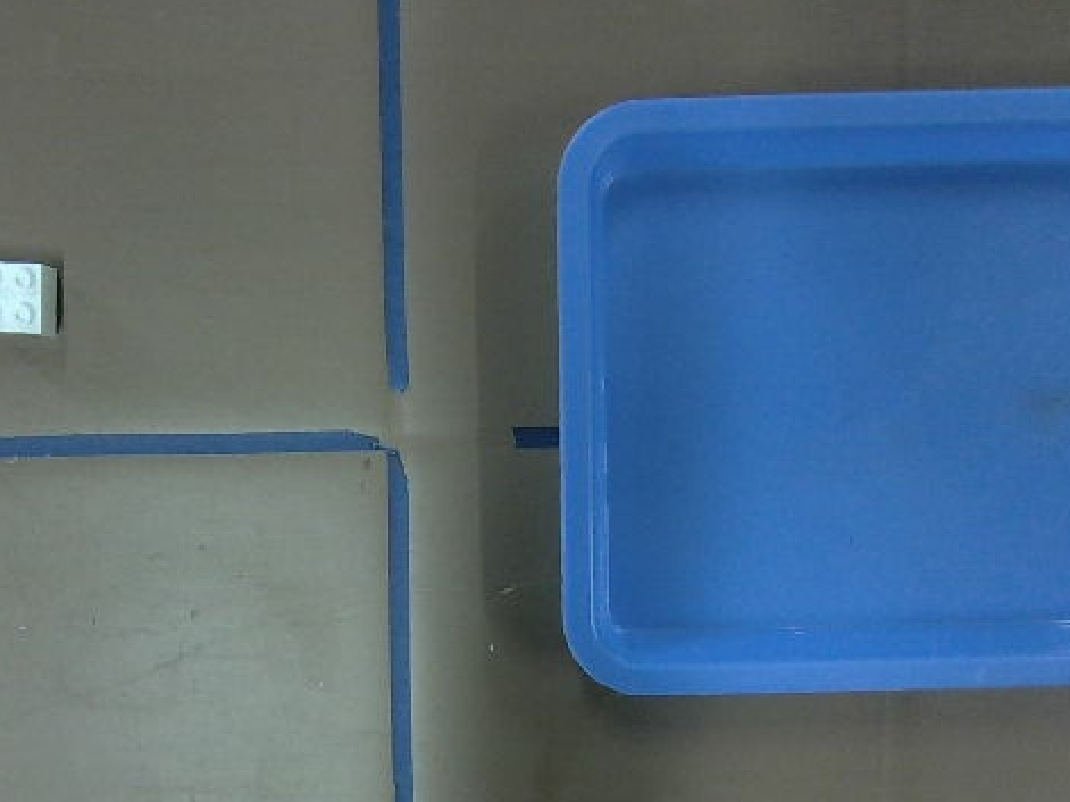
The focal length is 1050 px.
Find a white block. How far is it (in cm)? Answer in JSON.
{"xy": [12, 294], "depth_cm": 48.7}
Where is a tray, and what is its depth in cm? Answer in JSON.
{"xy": [850, 312], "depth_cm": 49.5}
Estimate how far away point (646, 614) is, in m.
0.513
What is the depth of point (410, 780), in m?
0.525
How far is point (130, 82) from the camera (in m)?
0.493
